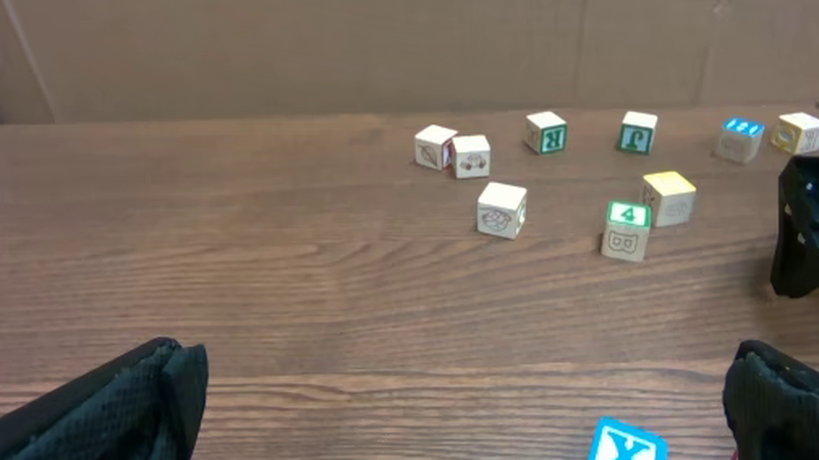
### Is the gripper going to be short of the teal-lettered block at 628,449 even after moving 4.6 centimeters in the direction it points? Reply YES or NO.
YES

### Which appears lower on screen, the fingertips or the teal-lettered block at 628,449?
the teal-lettered block at 628,449

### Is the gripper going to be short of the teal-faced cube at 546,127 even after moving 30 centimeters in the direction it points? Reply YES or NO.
YES

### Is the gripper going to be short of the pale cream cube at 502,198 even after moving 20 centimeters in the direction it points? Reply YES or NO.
YES

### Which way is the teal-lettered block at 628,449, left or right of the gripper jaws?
right

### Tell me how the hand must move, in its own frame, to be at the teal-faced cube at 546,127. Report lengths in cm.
right by 9.6, down by 10.0, forward by 40.7

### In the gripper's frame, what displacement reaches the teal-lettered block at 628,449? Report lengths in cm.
right by 7.9, down by 12.7, forward by 8.0

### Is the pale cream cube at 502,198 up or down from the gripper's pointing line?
down

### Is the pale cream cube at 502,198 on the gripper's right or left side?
right

